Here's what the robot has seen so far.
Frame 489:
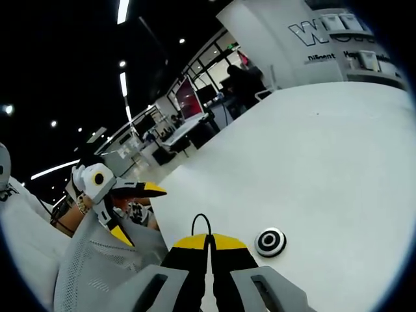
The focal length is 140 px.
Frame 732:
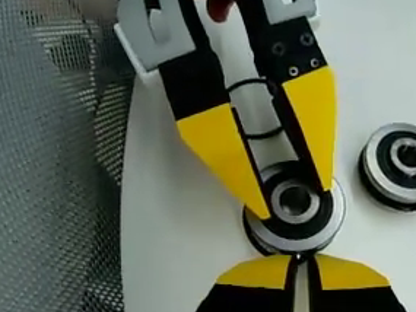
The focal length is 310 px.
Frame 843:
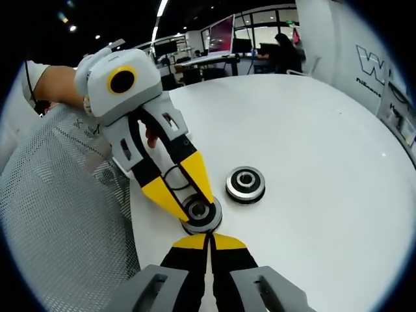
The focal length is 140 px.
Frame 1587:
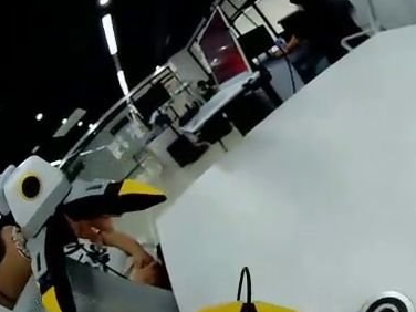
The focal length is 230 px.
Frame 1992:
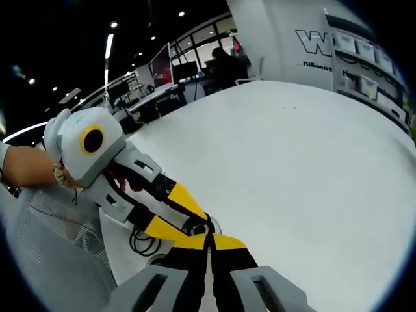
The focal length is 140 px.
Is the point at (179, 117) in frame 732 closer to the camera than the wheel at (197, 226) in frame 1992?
Yep.
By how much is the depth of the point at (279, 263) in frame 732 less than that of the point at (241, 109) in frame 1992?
32 cm.
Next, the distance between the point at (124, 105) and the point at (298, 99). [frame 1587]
Roughly 471 cm.
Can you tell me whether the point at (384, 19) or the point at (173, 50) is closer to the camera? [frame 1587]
The point at (384, 19).
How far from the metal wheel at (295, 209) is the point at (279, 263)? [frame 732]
Roughly 3 cm.
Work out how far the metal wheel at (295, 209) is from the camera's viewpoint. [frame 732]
Roughly 12 cm.
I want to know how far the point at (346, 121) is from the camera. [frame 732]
Roughly 16 cm.
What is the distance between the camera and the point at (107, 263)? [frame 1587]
Roughly 68 cm.
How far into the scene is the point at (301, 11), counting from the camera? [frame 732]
Roughly 11 cm.
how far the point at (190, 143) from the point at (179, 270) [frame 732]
Roughly 6 cm.
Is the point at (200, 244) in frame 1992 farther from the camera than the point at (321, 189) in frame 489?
Nope.
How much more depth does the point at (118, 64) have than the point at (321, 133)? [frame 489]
Roughly 144 cm.
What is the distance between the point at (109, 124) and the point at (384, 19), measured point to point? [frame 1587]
Roughly 494 cm.
